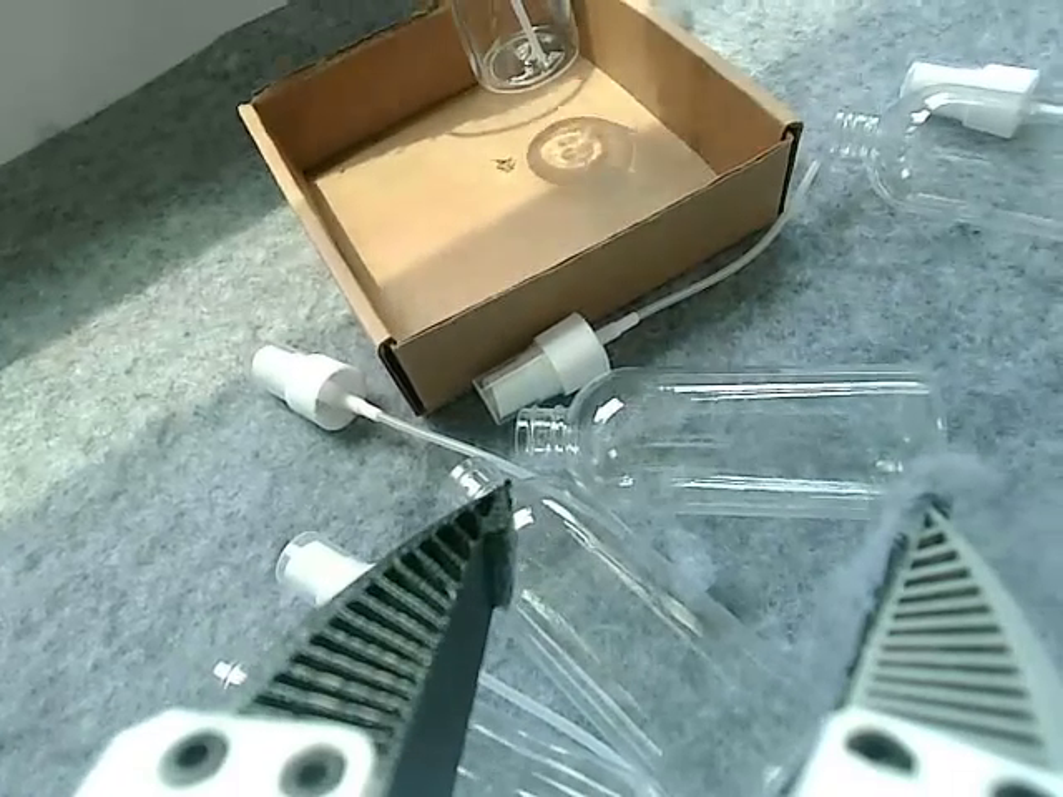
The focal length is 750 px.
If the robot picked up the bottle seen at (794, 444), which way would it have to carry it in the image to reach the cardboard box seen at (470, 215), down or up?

Up

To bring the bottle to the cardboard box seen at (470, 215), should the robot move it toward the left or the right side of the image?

Left

